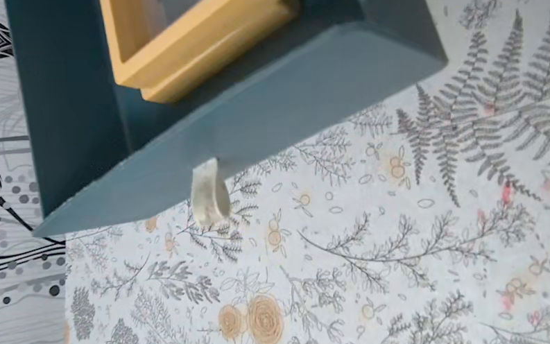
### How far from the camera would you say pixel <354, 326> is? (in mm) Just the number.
341

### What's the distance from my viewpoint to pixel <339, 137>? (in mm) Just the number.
354

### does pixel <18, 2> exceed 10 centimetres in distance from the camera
yes

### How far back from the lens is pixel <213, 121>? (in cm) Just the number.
14.3

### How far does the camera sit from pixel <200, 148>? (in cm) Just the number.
16.6

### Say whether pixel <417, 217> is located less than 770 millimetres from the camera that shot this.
yes

